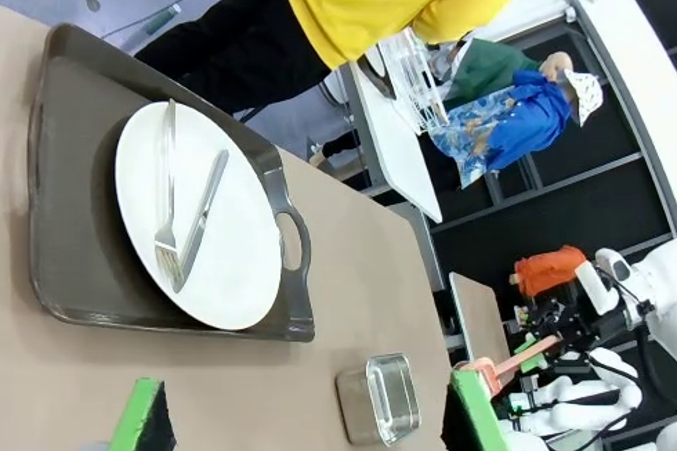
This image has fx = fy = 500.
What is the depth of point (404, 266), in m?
1.141
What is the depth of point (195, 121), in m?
0.555
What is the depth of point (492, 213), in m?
4.317
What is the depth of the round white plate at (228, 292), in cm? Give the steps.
True size ≈ 24.9 cm
Edges: (144, 108), (251, 324)
Apparent size = sqrt((251 - 144)^2 + (324 - 108)^2) = 241 px
Distance from the camera = focal length * true size / apparent size = 500 * 24.9 / 241 = 51.7 cm
